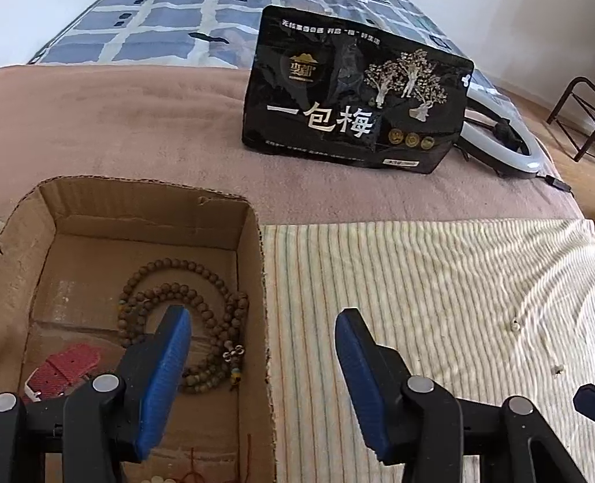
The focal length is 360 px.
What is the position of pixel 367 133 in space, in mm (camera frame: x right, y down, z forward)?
(75, -112, 358)

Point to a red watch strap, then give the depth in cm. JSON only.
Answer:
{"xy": [69, 363], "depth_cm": 15.4}

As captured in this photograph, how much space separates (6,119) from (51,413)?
42.1 centimetres

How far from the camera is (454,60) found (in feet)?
1.034

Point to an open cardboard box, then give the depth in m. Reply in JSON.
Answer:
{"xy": [144, 231], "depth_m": 0.255}

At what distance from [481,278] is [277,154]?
252 mm

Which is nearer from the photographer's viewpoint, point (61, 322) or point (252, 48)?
point (61, 322)

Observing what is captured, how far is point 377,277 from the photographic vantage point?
11.99 inches

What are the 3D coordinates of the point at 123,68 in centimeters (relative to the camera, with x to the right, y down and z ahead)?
(-23.4, -23.8, 40.4)

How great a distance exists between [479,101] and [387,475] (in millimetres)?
636

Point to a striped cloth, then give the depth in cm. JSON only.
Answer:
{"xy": [432, 300], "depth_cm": 30.5}

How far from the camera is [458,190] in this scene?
0.415 m

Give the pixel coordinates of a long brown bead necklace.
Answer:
[167,288]

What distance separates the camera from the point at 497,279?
336 millimetres

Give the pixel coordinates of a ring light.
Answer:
(510, 144)

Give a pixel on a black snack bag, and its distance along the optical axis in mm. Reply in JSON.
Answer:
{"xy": [357, 92], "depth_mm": 334}

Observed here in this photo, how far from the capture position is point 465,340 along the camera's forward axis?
0.945 ft

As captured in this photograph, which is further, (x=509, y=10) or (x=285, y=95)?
(x=509, y=10)

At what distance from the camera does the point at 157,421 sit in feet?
0.237

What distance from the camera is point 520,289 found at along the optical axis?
337mm

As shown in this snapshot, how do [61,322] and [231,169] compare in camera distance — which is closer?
[61,322]

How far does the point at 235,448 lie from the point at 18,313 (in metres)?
0.174

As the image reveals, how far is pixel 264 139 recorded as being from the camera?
358mm
